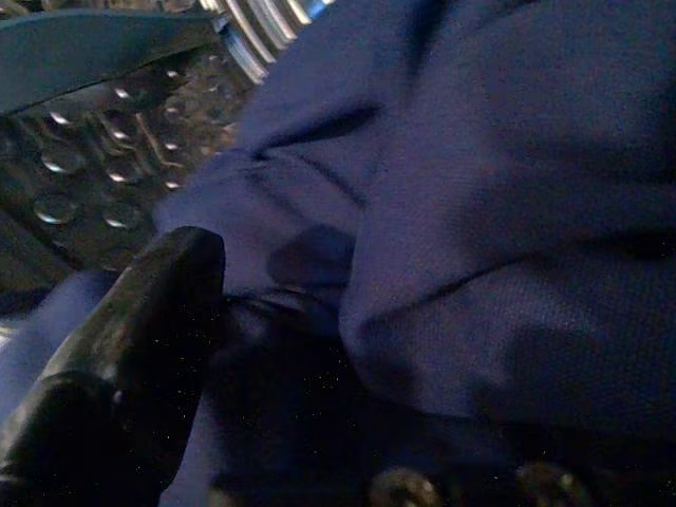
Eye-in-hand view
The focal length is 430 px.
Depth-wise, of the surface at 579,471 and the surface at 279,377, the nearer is the surface at 579,471.
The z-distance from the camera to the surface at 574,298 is 72 mm.
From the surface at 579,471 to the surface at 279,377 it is 62 mm.
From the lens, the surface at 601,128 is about 67 mm away.
